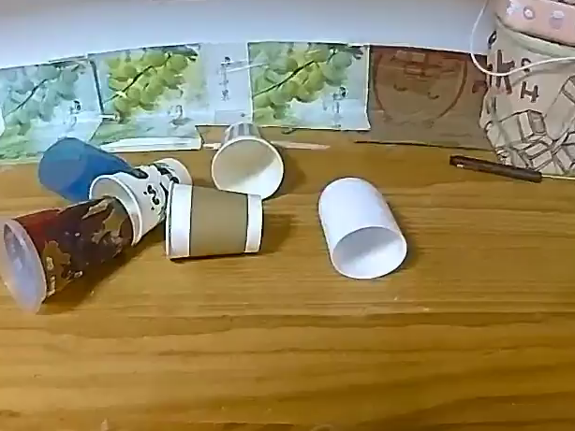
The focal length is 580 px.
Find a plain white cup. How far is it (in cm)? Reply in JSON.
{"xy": [361, 230], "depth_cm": 46.0}
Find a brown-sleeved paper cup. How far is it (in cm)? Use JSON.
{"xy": [213, 222], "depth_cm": 49.3}
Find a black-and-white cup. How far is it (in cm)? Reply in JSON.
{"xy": [146, 193], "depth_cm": 52.3}
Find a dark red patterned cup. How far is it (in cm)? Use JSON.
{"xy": [66, 244], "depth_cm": 47.0}
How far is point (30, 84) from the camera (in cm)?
74.0
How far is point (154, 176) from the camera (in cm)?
53.8
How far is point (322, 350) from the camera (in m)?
0.44
